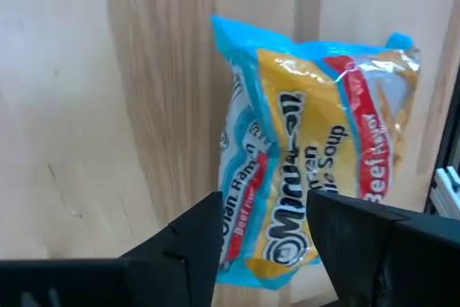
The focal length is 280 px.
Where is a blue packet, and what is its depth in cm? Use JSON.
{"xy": [305, 170], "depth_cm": 12.4}
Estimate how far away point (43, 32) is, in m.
0.107
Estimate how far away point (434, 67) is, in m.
0.192
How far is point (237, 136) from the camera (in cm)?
12.2
